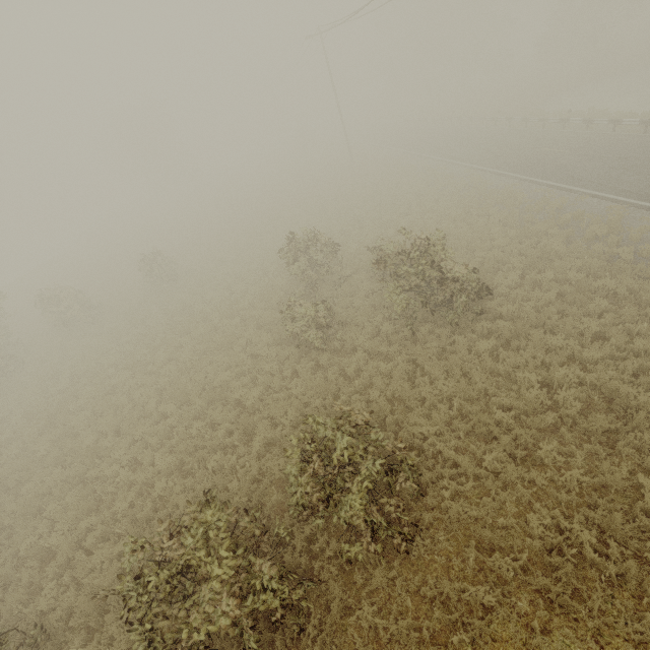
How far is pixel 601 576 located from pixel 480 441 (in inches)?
117

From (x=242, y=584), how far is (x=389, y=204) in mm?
22885

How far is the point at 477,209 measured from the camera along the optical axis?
59.2 ft

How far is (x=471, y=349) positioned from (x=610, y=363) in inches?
139

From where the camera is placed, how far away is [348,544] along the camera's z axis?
23.2 ft

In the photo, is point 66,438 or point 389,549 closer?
point 389,549

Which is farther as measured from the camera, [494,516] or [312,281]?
[312,281]

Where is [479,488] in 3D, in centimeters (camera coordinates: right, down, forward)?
(362, 380, 759)

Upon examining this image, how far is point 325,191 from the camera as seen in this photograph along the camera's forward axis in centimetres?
3128

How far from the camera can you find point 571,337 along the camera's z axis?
987 centimetres

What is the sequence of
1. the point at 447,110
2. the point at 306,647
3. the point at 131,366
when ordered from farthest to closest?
the point at 447,110 > the point at 131,366 > the point at 306,647

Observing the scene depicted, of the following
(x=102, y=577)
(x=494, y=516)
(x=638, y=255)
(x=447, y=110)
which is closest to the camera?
(x=494, y=516)

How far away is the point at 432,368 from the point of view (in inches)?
397

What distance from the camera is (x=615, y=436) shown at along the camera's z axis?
24.8ft

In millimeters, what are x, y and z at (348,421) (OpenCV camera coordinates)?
(506, 2056, 6891)

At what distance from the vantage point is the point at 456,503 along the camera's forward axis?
727 centimetres

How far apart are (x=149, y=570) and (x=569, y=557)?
8.06 metres

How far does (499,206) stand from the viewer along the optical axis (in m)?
18.1

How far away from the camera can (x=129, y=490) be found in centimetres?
1058

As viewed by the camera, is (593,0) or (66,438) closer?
(66,438)
